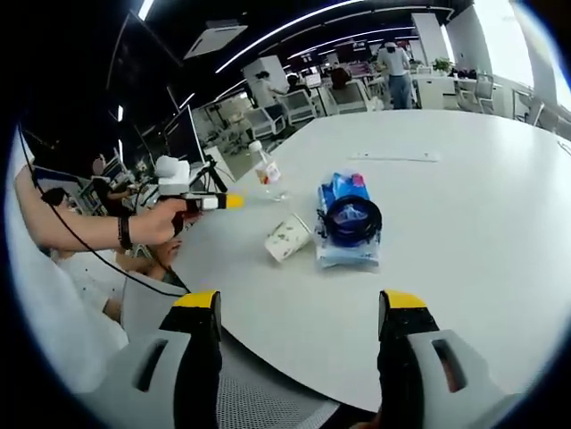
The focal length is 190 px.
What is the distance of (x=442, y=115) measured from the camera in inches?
24.56

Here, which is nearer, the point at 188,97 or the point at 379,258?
the point at 379,258

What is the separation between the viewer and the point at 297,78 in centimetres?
276.5

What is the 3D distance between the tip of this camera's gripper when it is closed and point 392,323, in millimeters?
71

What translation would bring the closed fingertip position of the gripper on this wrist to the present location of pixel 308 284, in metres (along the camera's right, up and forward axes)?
(0.012, -0.069, 0.169)

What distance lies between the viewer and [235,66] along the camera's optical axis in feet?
14.359

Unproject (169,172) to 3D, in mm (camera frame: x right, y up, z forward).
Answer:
(-222, 67, 280)

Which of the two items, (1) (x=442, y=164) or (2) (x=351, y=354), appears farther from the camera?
(1) (x=442, y=164)

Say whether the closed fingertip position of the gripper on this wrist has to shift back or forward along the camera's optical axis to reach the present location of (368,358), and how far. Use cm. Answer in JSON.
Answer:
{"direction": "forward", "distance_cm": 4.1}

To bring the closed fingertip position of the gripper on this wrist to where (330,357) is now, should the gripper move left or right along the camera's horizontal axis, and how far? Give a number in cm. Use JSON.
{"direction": "right", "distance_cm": 3.6}

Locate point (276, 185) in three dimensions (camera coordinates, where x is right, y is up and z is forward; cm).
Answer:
(-4.8, 6.4, 49.8)

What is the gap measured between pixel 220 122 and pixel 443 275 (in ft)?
19.104

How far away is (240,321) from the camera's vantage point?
0.278 m

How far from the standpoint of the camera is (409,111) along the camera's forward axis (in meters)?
0.782

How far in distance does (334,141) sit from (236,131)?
4598 mm

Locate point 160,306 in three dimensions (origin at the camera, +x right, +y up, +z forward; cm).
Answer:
(-26.7, -19.2, 26.7)

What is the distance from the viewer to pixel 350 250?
0.994 ft

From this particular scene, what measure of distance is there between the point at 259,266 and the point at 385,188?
13.13 inches

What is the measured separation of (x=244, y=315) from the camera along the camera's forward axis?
0.285m

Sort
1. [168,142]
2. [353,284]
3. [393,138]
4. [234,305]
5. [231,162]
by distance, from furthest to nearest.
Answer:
[231,162]
[168,142]
[393,138]
[234,305]
[353,284]

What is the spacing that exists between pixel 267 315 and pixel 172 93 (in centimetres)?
87.3

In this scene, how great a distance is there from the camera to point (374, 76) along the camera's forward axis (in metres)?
2.475

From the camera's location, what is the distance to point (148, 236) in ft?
0.853

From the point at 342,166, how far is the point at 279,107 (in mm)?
3037

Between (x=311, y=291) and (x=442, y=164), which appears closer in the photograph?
(x=311, y=291)

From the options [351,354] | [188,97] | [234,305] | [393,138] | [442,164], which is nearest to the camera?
[351,354]

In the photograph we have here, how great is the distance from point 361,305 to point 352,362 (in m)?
0.087
